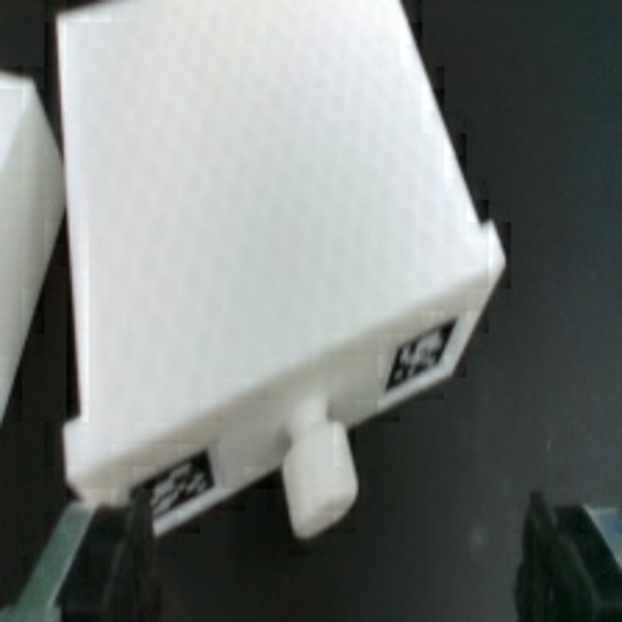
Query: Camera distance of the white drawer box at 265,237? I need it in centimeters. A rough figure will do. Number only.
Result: 12
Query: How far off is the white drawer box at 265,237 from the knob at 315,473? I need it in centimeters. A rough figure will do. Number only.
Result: 4
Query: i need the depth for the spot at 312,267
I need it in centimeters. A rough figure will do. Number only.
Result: 12
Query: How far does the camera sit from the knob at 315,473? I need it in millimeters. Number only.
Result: 118
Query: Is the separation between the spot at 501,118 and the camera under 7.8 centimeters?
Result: No
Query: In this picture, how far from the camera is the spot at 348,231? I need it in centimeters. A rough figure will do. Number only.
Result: 12
